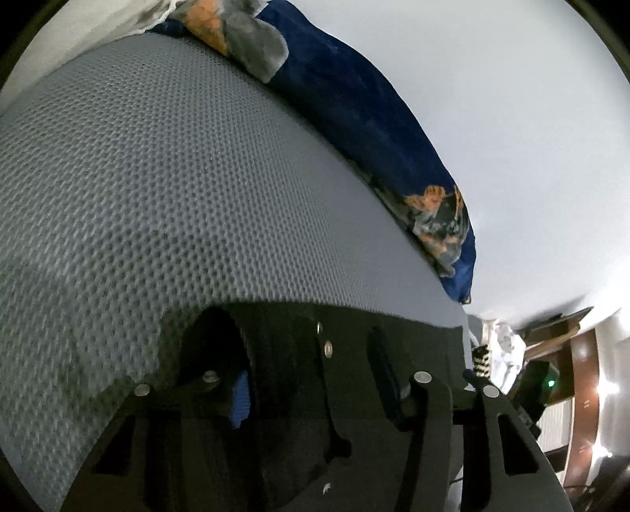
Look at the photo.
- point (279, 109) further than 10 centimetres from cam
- yes
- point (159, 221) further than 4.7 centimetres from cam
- yes
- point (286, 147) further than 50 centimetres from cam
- no
